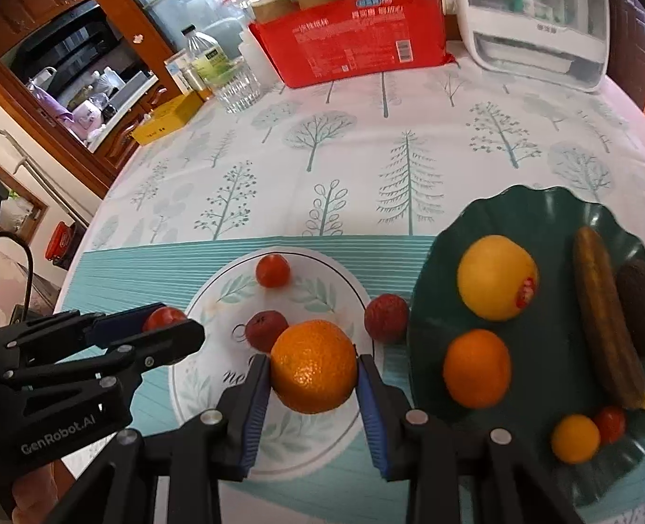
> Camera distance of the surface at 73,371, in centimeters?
Its depth is about 7.4cm.
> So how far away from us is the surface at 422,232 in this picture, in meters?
I'd say 0.234m.
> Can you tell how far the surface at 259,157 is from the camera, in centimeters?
It's about 36.5cm away.
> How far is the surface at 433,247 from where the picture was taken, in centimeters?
Looks like 19.3cm.
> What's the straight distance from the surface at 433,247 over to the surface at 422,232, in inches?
Roughly 1.7in in a straight line.
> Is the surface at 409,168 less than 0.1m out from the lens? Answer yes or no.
No.
